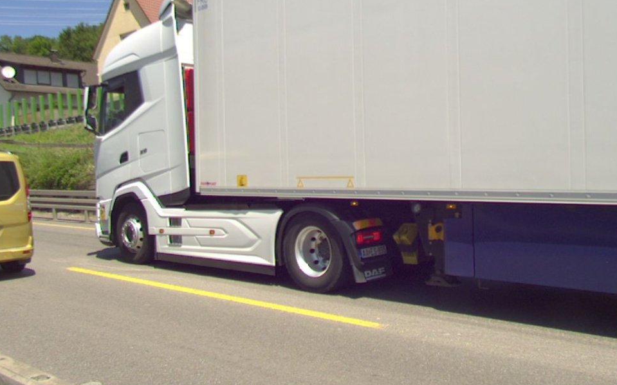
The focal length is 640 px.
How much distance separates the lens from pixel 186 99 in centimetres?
909

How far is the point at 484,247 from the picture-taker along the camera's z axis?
21.2 feet

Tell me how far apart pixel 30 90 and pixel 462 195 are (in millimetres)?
57639

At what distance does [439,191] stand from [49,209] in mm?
4764

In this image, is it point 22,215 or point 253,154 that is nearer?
point 22,215

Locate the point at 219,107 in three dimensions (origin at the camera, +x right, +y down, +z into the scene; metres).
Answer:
(-1.19, -1.11, 8.65)

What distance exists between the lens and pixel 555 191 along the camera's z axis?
547 centimetres

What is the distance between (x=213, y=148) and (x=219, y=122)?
37 centimetres

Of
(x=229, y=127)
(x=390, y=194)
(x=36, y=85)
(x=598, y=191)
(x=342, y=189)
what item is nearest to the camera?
(x=598, y=191)

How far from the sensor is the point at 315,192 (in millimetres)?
7427

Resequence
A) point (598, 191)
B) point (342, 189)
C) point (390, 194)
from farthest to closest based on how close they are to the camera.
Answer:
point (342, 189), point (390, 194), point (598, 191)

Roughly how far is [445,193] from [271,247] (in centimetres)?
261

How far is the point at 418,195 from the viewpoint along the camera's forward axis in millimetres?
6483

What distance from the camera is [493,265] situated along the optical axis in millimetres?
6466

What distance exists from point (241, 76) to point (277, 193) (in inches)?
71.2

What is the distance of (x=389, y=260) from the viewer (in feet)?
23.1

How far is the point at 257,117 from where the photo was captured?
318 inches

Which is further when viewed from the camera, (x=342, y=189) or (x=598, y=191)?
(x=342, y=189)

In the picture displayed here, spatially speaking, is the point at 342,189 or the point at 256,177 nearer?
the point at 342,189

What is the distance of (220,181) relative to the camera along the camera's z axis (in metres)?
8.74

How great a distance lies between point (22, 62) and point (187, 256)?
196 feet

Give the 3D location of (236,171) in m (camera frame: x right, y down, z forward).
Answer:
(-0.94, -0.27, 8.51)

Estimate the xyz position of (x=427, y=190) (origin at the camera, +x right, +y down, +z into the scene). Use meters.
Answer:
(1.22, -0.02, 6.52)
